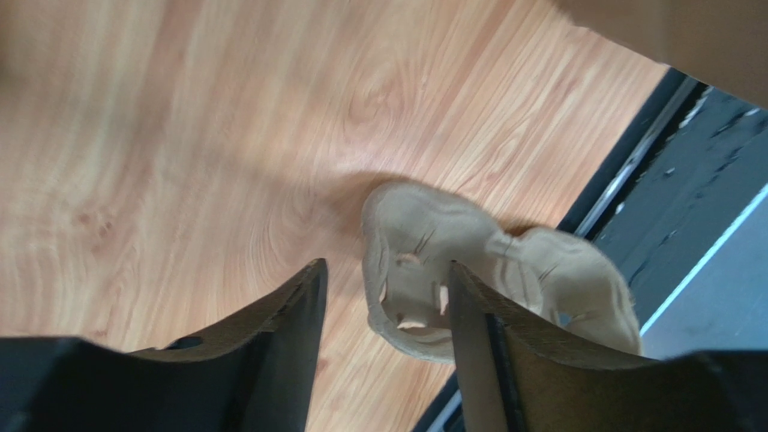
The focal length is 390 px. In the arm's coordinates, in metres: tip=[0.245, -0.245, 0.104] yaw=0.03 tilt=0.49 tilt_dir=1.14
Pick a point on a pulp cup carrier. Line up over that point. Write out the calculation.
Pulp cup carrier: at (505, 279)
Spot straight below the gripper: (352, 185)
Offset right in the image ≈ 0.087 m
Offset up in the image ≈ -0.054 m
Image right, in the arm's axes = (cos(yaw), sin(yaw)) = (cos(0.03), sin(0.03)) = (1.000, 0.030)
Image up, in the arm's axes = (-sin(yaw), cos(yaw)) = (-0.030, 1.000)
Move = offset right * image right + offset up * image up = 0.087 * (1.000, 0.030) + (-0.054) * (-0.030, 1.000) = (0.089, -0.051) m
New position = tip + move = (0.245, -0.245) + (0.089, -0.051) = (0.334, -0.296) m
Distance to move = sqrt(0.089^2 + (-0.051)^2) = 0.103 m
Lined up before moving (within 0.02 m)? 0.103 >= 0.02, so no
